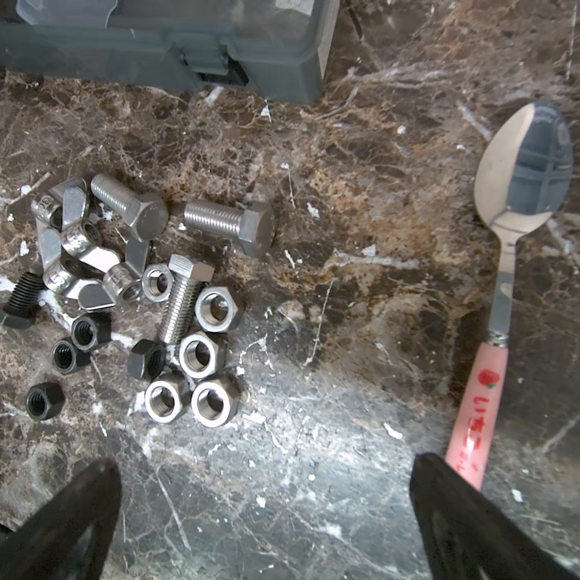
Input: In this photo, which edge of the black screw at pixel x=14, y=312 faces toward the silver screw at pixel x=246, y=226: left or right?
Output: right
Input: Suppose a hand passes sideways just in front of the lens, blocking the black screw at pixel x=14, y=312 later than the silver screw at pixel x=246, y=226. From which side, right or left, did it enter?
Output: right
